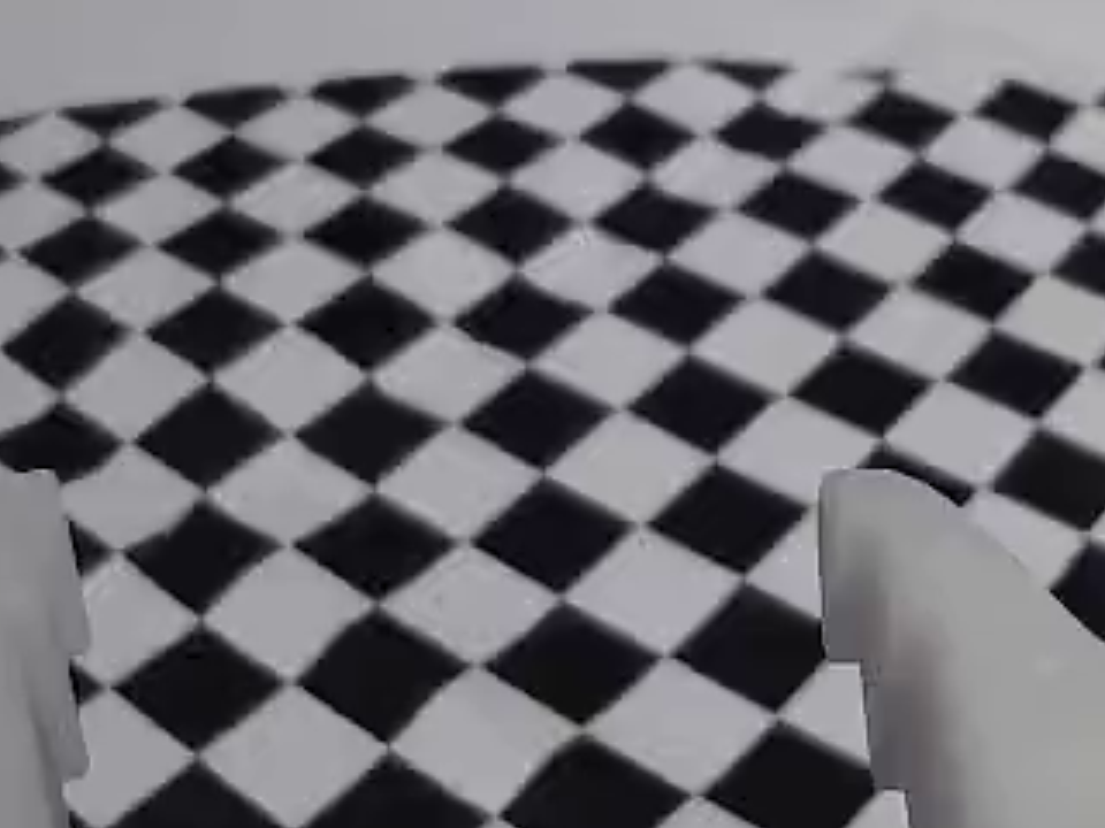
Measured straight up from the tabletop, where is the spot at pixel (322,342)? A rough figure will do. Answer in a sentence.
Relative to the tabletop, the height of the spot at pixel (322,342) is 0 cm.
